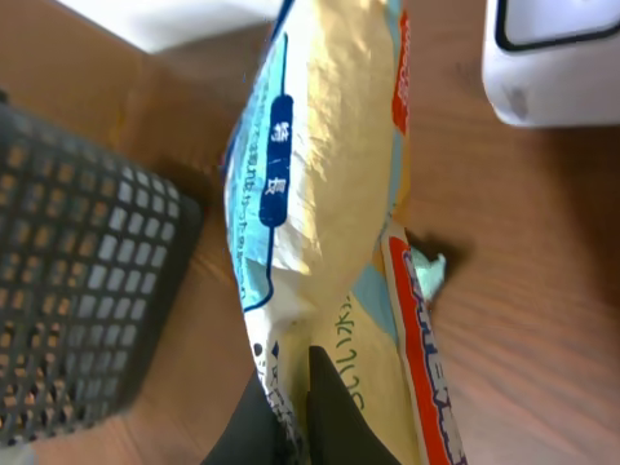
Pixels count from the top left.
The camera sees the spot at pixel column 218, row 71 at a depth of 62.2 cm.
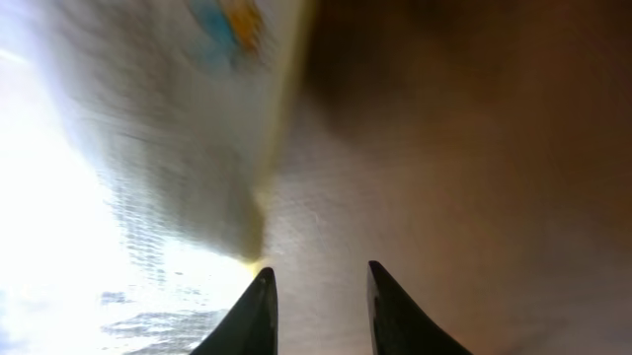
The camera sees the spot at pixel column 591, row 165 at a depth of 14.7 cm.
